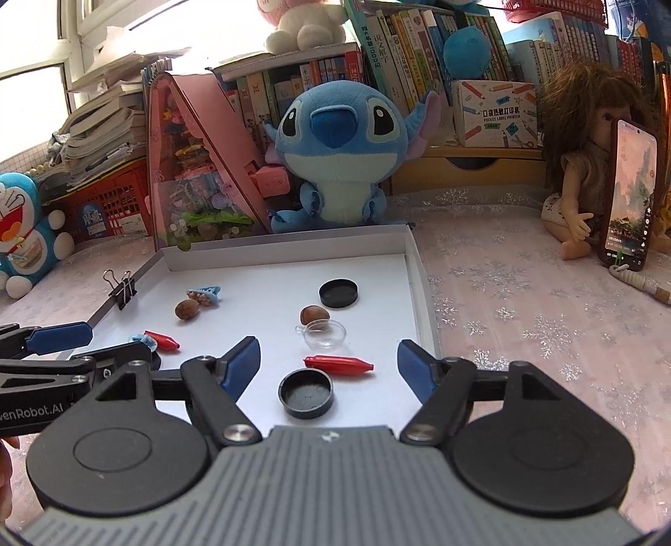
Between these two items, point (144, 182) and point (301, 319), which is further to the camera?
point (144, 182)

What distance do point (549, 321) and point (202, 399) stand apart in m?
0.247

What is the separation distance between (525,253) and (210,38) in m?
0.673

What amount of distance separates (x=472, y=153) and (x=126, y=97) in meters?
0.534

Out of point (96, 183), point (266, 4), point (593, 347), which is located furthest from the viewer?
point (96, 183)

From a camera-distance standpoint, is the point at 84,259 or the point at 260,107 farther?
the point at 84,259

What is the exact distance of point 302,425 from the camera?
0.170 m

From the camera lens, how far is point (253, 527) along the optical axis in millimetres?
33

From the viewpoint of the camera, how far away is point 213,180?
0.352m

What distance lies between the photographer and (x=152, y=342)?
219 mm

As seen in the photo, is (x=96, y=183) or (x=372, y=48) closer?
(x=372, y=48)

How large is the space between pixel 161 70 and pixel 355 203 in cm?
37.5

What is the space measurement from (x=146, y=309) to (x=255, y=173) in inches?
8.48

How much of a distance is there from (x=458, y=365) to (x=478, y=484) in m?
0.052

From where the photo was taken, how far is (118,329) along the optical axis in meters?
0.261

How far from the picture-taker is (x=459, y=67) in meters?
0.337

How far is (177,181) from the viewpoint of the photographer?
0.357 m

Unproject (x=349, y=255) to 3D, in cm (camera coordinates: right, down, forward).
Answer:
(1.8, -1.3, 32.5)

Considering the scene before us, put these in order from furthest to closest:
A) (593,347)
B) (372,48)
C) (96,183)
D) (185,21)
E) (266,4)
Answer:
(185,21), (96,183), (266,4), (372,48), (593,347)

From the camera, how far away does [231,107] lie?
0.368 m

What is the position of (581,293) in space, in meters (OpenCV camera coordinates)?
(0.229, 0.024, 0.219)

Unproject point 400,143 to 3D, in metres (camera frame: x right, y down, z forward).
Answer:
(0.072, -0.133, 0.308)

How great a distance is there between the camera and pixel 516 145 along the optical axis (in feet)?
1.187
